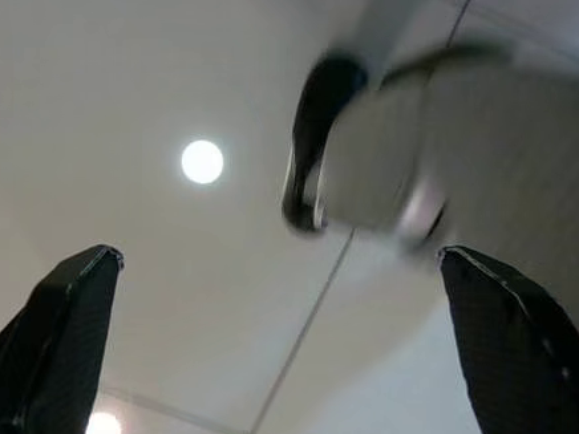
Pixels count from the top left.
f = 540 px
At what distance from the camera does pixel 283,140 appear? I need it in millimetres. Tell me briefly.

Pixel 283,140 is at a depth of 565 millimetres.

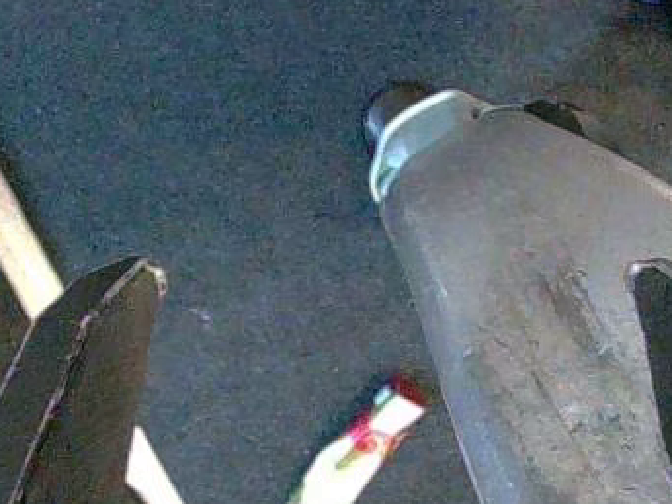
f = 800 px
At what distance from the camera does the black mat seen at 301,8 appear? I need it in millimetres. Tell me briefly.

The black mat seen at 301,8 is at a depth of 591 millimetres.

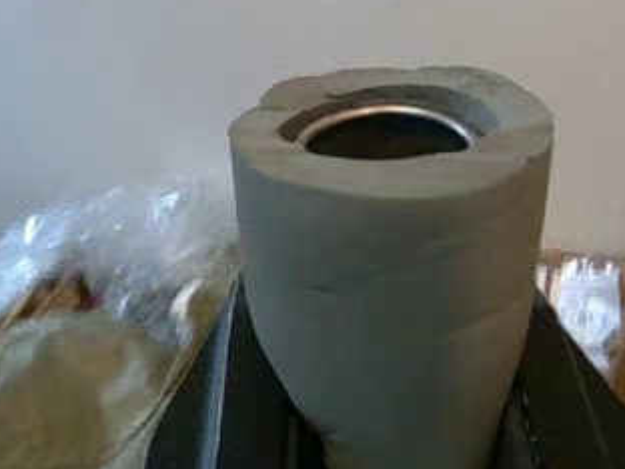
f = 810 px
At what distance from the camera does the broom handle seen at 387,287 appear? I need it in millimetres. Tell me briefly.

The broom handle seen at 387,287 is at a depth of 62 millimetres.

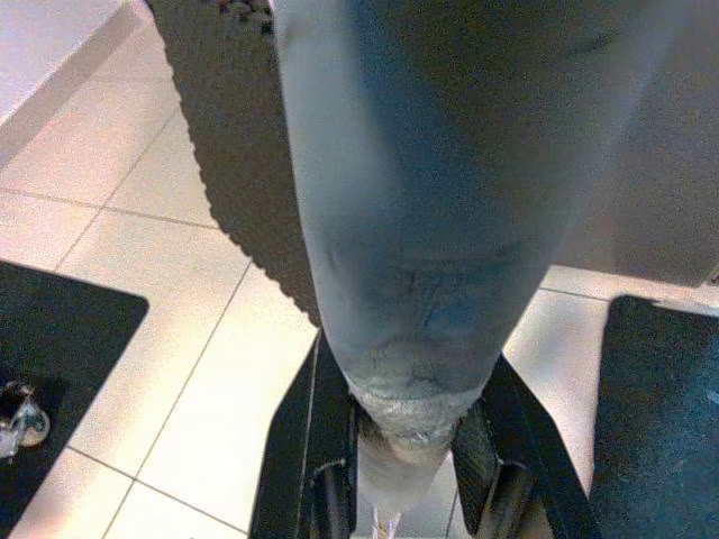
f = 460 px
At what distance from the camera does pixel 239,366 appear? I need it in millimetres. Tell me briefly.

Pixel 239,366 is at a depth of 915 millimetres.

